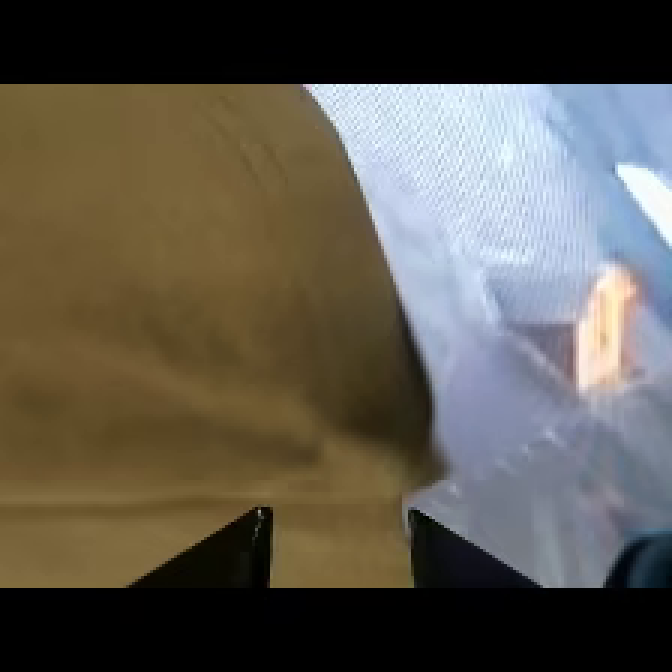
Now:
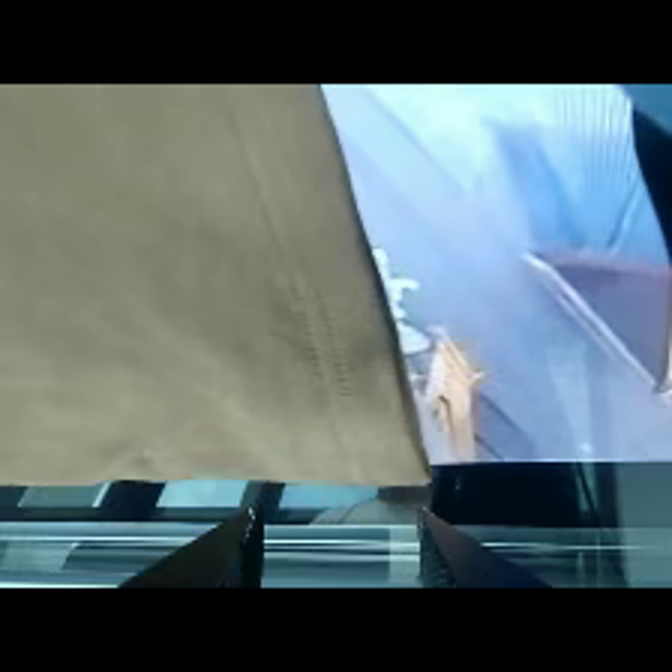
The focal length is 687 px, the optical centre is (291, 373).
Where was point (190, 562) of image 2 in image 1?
on the gripper
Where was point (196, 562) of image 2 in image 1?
on the gripper
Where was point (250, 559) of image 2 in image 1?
on the gripper
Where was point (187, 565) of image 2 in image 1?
on the gripper
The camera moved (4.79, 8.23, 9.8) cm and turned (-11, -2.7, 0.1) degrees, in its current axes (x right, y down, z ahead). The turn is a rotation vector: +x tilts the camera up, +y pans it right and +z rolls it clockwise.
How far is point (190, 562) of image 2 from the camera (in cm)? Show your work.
In image 1: it moves with the camera, so can't triangulate
Depth: about 14.8 cm
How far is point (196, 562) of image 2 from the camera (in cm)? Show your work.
In image 1: it moves with the camera, so can't triangulate
Depth: about 14.9 cm
